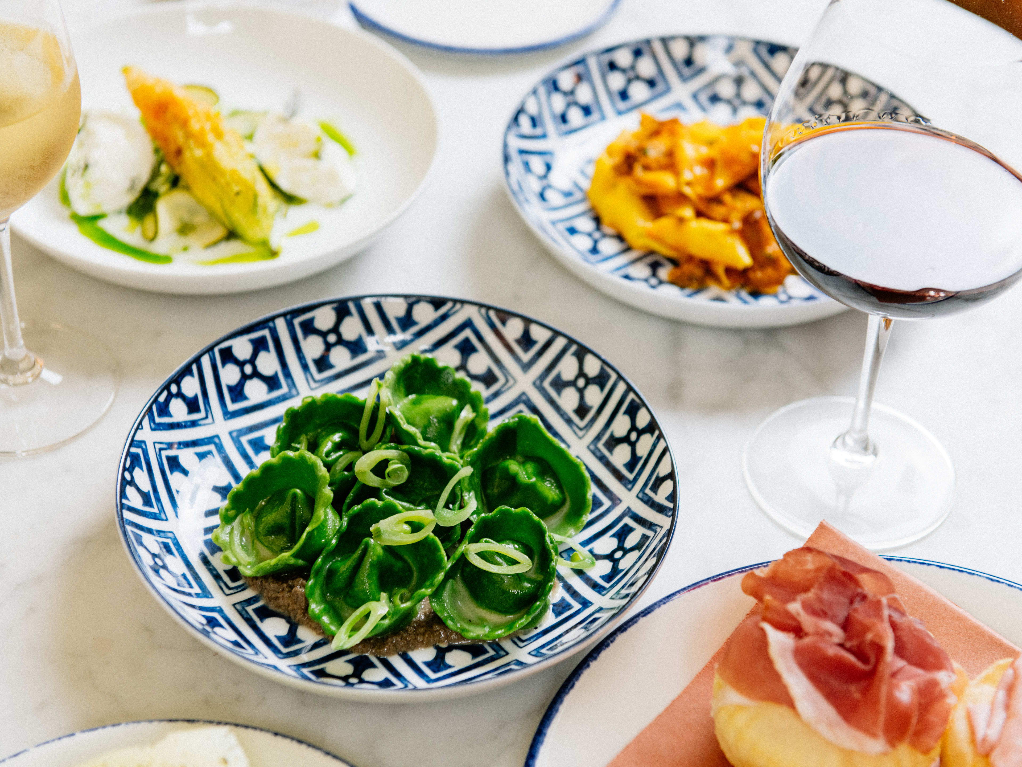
A grasp on the white cheese in bowl located at (x=107, y=164) requires a jaw opening of about 5.0 centimeters.
The camera is separated from the orange-sauced pasta located at (x=693, y=200) by 69.0 centimeters.
The width across the orange-sauced pasta located at (x=693, y=200) works out to 10.5 centimeters.
The white cheese in bowl located at (x=107, y=164) sits 67.5 centimeters from the camera.
